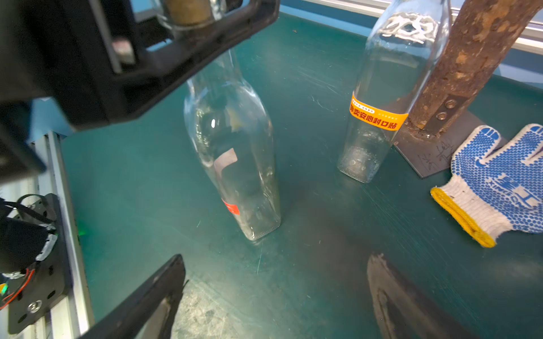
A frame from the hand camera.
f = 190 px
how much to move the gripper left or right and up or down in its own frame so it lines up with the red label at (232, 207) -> Left by 3.6 centimetres; down by 2.6 centimetres.
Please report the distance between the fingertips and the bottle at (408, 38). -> 17.9 centimetres.
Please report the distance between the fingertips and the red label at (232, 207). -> 8.5 centimetres.
